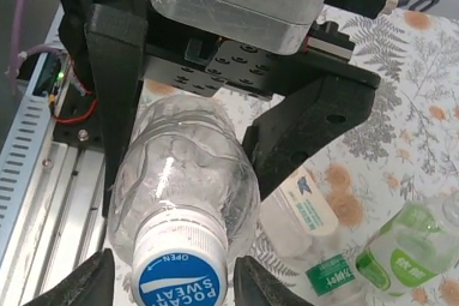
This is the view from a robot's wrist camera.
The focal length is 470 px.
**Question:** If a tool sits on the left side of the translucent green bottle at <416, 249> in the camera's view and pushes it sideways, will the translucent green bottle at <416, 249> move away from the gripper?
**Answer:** Yes.

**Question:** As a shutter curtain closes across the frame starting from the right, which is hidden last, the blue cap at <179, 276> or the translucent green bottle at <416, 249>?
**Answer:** The blue cap.

